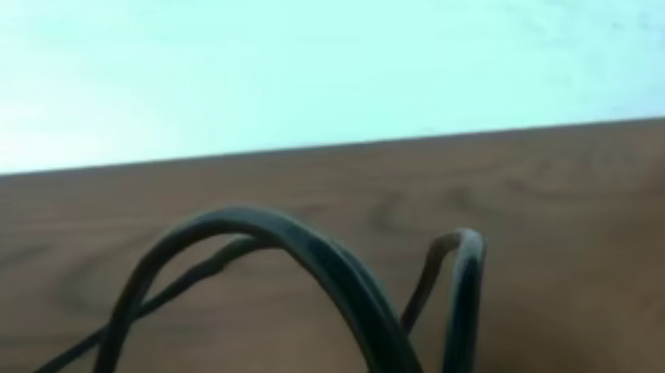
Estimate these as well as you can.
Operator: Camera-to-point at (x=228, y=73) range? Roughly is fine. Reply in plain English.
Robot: Close to 21 inches.
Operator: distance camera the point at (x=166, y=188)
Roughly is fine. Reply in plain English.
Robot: The camera is 22 inches from the point at (x=166, y=188).
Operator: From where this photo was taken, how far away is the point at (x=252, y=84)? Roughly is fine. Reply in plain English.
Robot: Its depth is about 22 inches.
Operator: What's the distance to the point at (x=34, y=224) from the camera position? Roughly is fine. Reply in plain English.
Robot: Depth: 19 inches.
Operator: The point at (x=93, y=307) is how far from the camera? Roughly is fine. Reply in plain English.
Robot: It's roughly 18 inches from the lens.
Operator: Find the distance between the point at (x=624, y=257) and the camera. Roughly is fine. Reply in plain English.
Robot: Somewhere near 26 inches.
